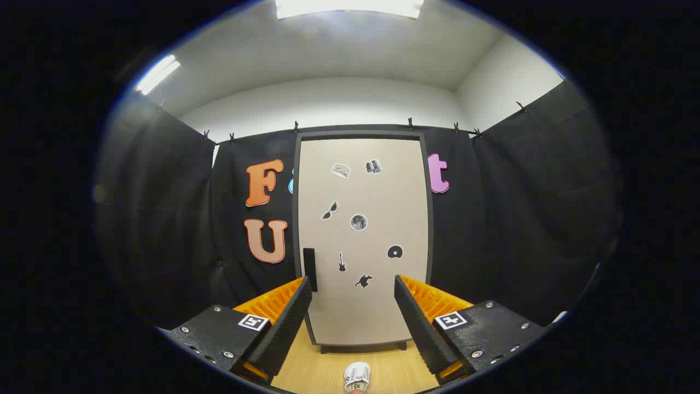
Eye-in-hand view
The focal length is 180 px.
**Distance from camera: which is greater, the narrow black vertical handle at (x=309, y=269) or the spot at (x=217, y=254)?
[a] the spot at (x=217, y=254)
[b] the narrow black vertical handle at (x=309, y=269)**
a

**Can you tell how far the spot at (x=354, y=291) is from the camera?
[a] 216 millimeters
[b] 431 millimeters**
b

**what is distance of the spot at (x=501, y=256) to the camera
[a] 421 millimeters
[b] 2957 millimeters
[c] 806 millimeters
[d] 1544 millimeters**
c

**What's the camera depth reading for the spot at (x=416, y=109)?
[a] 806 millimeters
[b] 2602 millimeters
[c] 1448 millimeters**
c

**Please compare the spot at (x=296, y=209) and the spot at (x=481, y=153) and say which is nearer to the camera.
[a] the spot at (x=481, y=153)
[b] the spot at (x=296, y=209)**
b

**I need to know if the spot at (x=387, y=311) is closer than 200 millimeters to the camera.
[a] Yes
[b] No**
b

